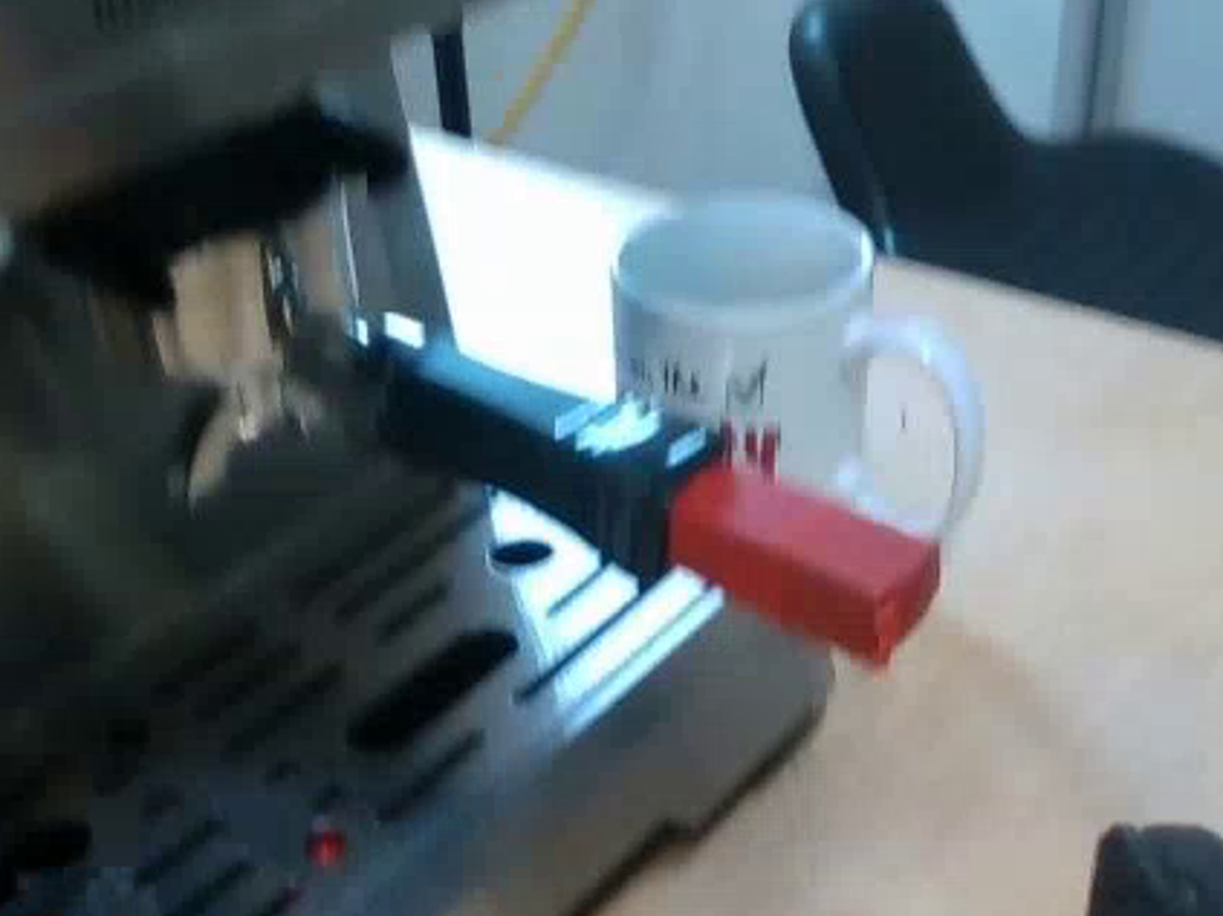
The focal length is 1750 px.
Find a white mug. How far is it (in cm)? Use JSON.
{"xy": [753, 333], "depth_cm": 51.1}
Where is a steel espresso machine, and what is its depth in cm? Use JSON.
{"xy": [39, 573], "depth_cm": 42.7}
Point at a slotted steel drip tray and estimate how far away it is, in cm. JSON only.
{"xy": [391, 758], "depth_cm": 41.9}
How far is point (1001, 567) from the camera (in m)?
0.564
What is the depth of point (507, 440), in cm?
33.8
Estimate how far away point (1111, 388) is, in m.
0.650
